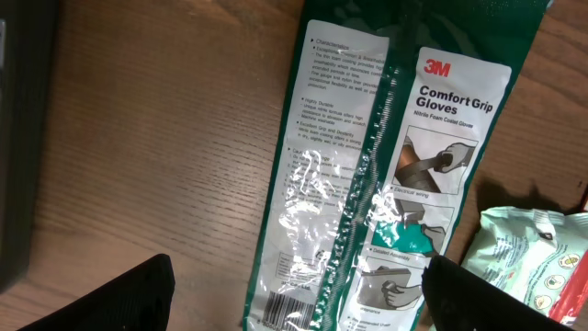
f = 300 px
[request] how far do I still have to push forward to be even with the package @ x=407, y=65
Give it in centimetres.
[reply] About 11.6 cm, forward only.
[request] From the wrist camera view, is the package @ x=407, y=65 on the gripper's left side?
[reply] No.
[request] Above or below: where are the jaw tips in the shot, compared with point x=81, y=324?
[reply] The jaw tips appear above point x=81, y=324 in the shot.
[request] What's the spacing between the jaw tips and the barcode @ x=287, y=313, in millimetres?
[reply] The gap is 155 mm.
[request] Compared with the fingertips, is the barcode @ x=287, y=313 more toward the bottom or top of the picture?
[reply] The barcode @ x=287, y=313 is nearer the bottom of the picture than the fingertips.
